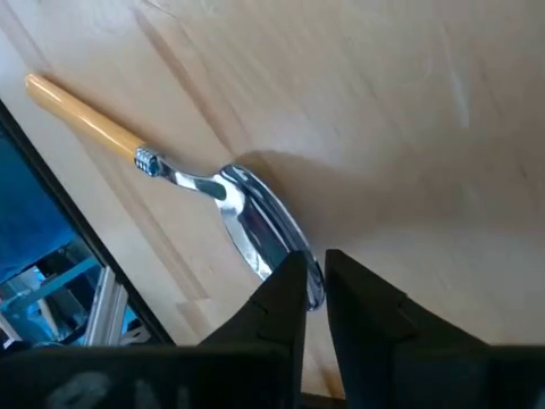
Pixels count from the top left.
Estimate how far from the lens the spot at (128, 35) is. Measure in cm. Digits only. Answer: 14.0
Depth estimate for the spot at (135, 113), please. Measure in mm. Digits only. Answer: 162
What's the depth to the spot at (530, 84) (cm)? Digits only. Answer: 7.0
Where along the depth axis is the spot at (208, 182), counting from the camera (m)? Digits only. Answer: 0.140
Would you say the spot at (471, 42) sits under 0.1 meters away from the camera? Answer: Yes
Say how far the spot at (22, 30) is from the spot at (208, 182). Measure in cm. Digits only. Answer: 13.7
